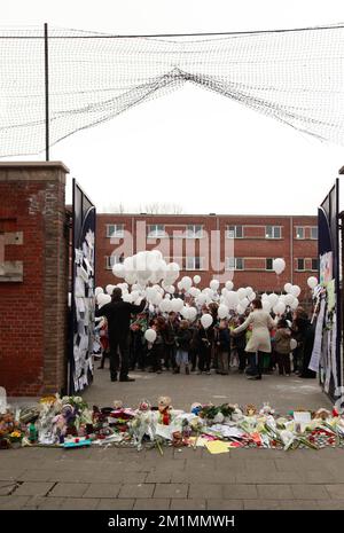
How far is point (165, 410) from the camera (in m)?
7.377
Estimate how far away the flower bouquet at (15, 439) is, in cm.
702.3
